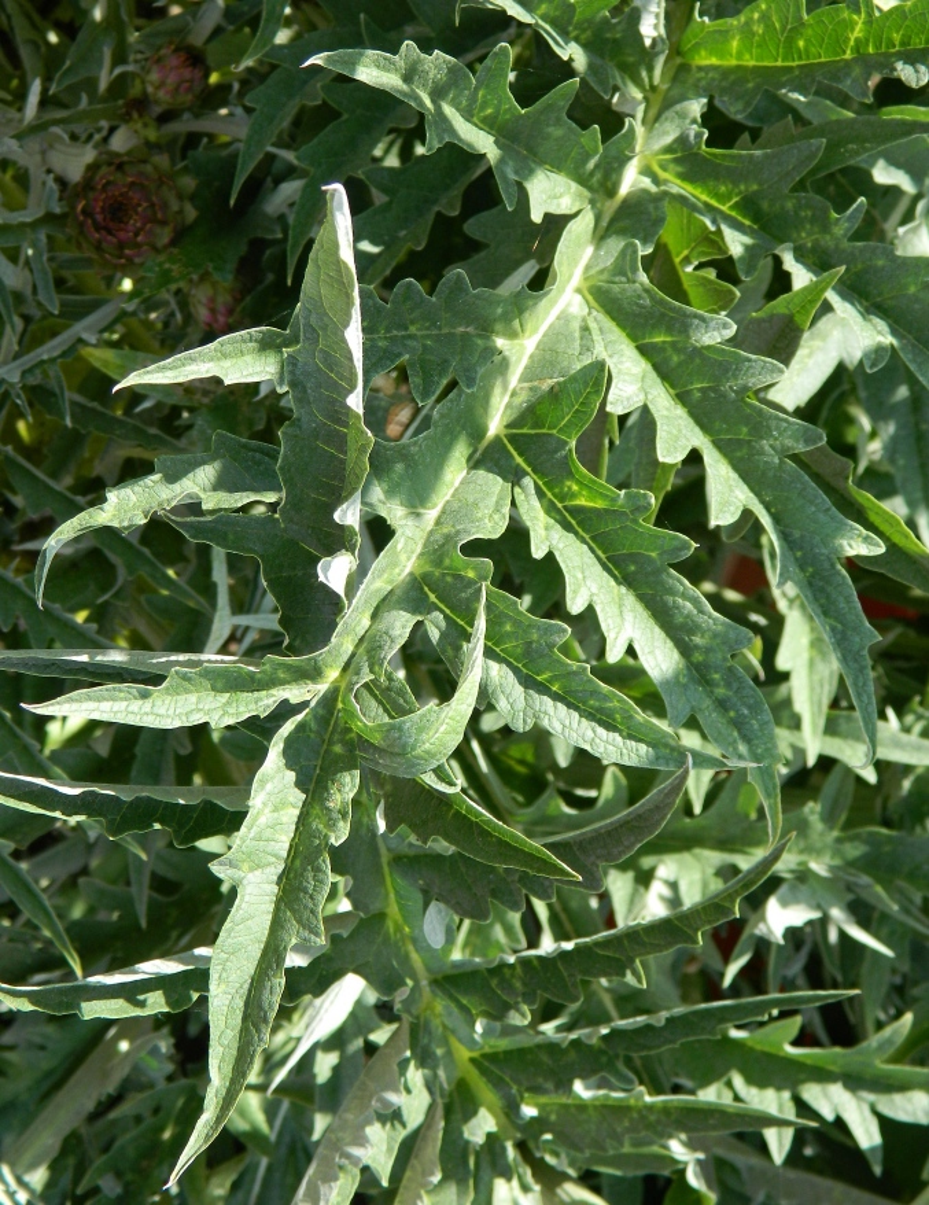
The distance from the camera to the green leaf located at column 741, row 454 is 88.3 cm.
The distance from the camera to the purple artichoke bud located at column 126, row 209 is 104.9 cm.
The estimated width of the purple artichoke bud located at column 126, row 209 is 6.3 cm.
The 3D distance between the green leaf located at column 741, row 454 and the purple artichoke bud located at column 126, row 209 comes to 39.2 cm.
